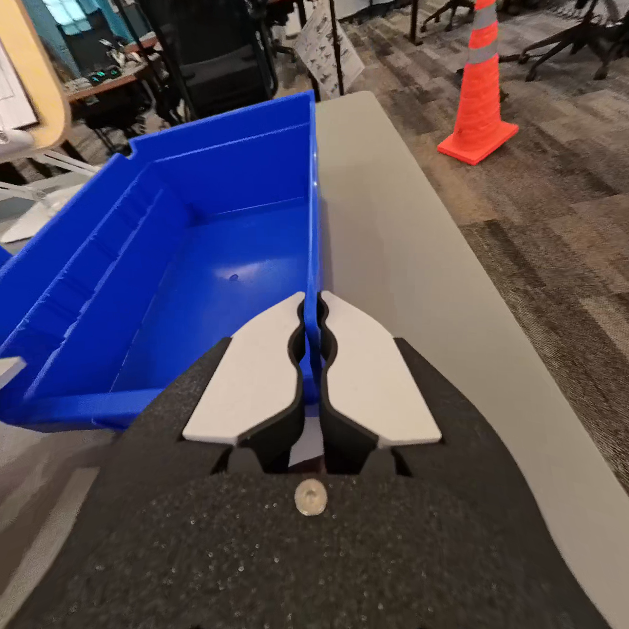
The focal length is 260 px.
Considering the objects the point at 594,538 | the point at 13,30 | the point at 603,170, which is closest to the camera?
the point at 594,538

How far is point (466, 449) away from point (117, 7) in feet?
7.410

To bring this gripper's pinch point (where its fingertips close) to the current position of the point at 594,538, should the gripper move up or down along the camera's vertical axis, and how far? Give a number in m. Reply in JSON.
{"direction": "down", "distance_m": 0.111}

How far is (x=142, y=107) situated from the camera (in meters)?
2.348

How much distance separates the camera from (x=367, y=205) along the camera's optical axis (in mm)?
303

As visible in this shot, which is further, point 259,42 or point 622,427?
point 259,42

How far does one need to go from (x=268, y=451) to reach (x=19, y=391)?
8.02 inches

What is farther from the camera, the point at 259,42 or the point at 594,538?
the point at 259,42

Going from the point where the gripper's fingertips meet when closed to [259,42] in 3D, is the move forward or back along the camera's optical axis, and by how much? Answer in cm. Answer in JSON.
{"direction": "forward", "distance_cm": 119.6}

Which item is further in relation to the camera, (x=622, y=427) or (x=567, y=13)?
(x=567, y=13)

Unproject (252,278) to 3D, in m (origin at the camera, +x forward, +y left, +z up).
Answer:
(0.267, 0.062, 0.036)

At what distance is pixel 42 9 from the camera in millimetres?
2638

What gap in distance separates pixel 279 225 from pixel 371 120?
0.933ft

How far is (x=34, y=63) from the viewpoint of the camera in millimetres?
300

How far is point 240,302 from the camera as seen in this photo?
0.825ft

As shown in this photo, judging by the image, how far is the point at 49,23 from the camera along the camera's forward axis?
249.8 cm

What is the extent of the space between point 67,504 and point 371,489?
0.782 ft

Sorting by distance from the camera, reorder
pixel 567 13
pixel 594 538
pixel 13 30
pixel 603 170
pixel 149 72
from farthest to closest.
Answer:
pixel 567 13 > pixel 149 72 > pixel 603 170 > pixel 13 30 > pixel 594 538

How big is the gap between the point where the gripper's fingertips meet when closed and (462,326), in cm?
12.1

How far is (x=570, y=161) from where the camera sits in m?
1.331

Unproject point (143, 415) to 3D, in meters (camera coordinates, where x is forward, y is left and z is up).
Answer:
(0.068, 0.044, -0.026)

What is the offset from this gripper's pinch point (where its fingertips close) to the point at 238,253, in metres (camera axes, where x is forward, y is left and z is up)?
(0.153, 0.085, 0.059)

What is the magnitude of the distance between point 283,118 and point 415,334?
256 millimetres

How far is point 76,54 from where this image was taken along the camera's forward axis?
2236mm

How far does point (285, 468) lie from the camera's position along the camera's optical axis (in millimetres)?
163

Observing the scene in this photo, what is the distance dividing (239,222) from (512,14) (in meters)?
4.629

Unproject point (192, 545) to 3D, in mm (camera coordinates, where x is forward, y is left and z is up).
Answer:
(43, 20, -38)
